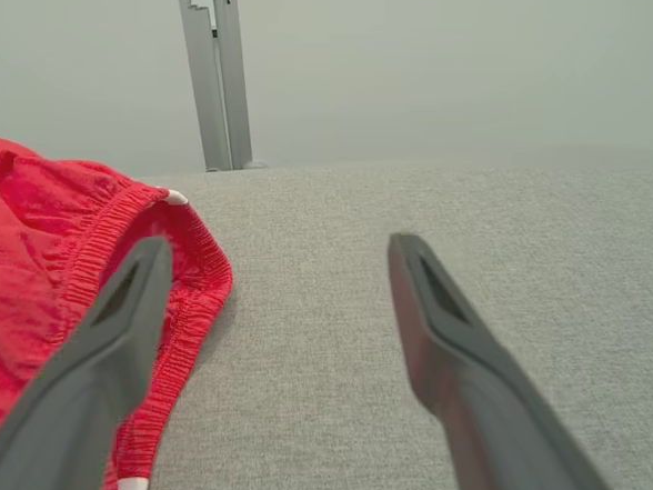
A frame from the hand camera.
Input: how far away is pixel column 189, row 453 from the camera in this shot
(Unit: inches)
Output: around 9.0 inches
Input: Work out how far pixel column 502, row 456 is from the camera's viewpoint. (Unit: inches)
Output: around 2.8 inches
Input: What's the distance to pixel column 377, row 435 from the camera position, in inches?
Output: around 9.5 inches
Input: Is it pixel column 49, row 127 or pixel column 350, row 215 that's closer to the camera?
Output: pixel column 350, row 215
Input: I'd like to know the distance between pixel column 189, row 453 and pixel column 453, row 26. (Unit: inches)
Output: around 24.1 inches
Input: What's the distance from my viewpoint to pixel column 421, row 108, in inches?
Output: around 28.5 inches
